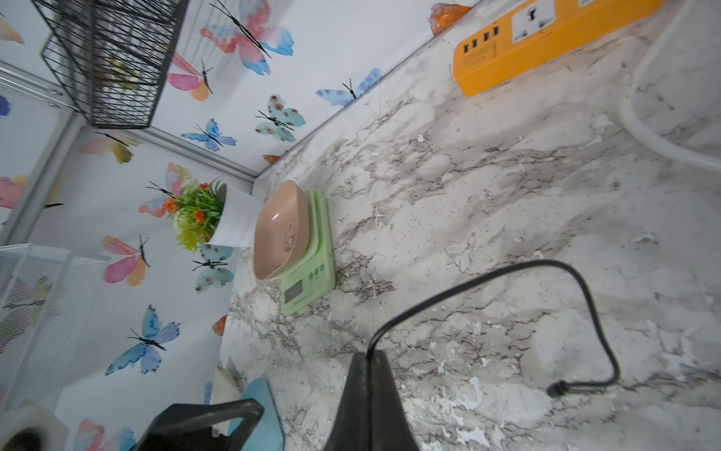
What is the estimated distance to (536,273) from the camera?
20.8 cm

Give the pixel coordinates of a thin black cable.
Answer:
(585, 288)

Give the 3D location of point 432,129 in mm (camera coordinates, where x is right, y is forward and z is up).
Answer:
(90, 327, 114)

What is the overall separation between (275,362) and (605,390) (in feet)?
1.418

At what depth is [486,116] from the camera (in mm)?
279

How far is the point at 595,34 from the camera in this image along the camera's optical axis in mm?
218

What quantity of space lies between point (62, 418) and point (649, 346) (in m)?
0.866

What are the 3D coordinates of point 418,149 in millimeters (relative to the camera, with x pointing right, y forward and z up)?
(74, 335, 92)

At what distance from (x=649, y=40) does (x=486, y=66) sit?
117 millimetres

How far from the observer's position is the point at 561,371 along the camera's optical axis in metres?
0.182

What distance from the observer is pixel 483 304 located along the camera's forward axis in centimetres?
23.0

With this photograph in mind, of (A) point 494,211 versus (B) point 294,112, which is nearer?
(A) point 494,211

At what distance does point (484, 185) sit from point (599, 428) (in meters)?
0.189

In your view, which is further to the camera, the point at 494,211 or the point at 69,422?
the point at 69,422

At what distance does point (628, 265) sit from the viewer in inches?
6.78

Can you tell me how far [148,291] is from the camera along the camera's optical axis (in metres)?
0.603

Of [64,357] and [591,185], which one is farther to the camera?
[64,357]

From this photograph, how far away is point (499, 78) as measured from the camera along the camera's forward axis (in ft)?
0.889
